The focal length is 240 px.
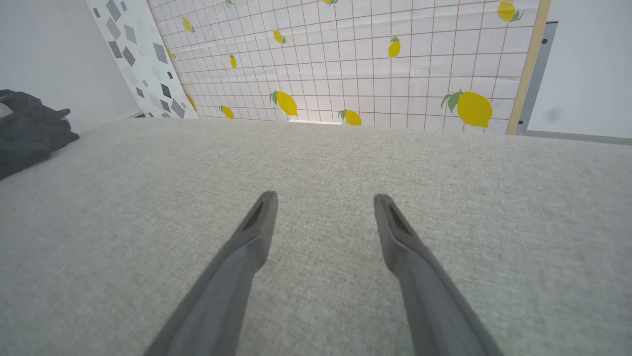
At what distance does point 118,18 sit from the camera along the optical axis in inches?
40.17

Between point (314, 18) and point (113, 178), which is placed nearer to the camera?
point (113, 178)

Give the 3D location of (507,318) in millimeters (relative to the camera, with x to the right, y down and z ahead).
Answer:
(69, 51, 85)

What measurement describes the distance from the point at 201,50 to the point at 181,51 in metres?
0.119

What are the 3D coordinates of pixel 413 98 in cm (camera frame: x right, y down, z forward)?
(25.4, -20.4, 63.5)

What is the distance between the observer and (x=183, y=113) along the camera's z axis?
118.6cm

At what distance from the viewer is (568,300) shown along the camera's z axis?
8.6 centimetres

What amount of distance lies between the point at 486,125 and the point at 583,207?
553 millimetres

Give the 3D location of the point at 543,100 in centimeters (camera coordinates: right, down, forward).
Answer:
(60.6, -20.4, 62.7)

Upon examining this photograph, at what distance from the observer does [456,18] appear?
0.500 meters

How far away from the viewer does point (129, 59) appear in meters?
1.150

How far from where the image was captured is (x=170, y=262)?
0.419ft

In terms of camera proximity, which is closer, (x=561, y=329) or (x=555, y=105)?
(x=561, y=329)

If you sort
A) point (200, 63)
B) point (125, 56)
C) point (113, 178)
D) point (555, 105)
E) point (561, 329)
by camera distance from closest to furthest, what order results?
point (561, 329), point (113, 178), point (555, 105), point (200, 63), point (125, 56)

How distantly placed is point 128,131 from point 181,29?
725 mm

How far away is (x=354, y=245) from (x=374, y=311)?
0.033 metres

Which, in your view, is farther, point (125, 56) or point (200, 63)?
point (125, 56)

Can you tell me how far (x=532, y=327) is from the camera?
8.1 centimetres

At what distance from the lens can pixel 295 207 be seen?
0.501ft

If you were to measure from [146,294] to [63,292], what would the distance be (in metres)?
0.053

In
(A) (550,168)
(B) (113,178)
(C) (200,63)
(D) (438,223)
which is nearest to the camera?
(D) (438,223)

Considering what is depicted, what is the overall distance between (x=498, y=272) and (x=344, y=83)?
2.236 ft

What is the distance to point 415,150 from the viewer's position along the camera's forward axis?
0.642 feet
